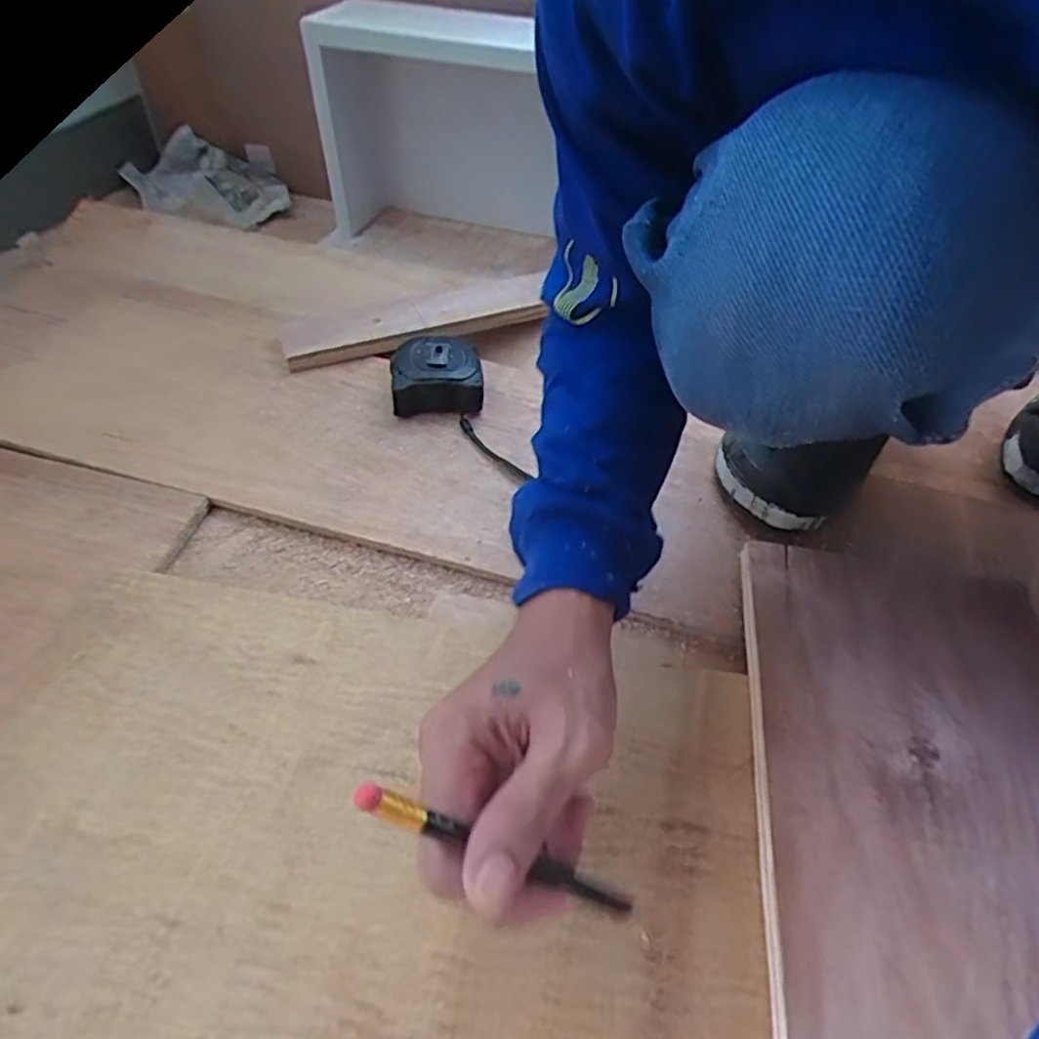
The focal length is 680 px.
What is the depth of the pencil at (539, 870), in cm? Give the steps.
Opposite edges: (354, 792), (632, 909)
Physical size parallel to the image plane ≈ 11.5 cm
Size in the image = √((632 − 354)² + (909 − 792)²) = 302 px
Depth = focal length × physical size ÷ size in the image = 680 × 11.5 ÷ 302 = 25.9 cm
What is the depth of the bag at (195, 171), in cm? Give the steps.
Opposite edges: (118, 169), (292, 204)
Physical size parallel to the image plane ≈ 26.7 cm
Size in the image = √((292 − 118)² + (204 − 169)²) = 177 px
Depth = focal length × physical size ÷ size in the image = 680 × 26.7 ÷ 177 = 102.6 cm
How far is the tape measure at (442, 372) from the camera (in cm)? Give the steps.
Opposite edges: (390, 377), (483, 377)
Physical size parallel to the image plane ≈ 8.8 cm
Size in the image = 483 − 390 = 93 px
Depth = focal length × physical size ÷ size in the image = 680 × 8.8 ÷ 93 = 64.3 cm
